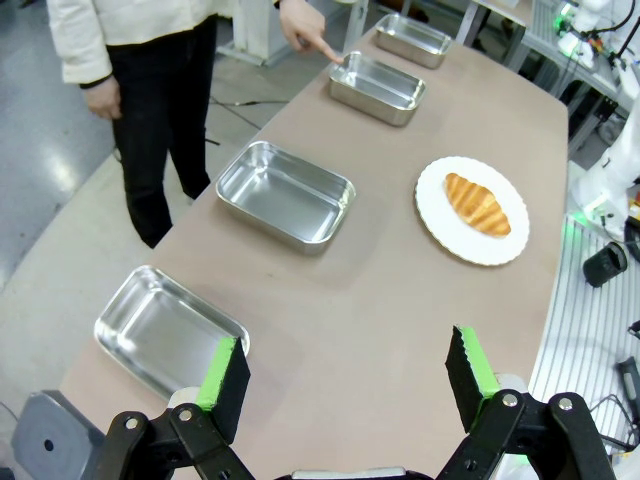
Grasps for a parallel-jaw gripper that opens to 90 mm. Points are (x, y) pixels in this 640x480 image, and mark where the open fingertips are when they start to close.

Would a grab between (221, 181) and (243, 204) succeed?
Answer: No

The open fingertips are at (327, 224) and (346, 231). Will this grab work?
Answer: Yes

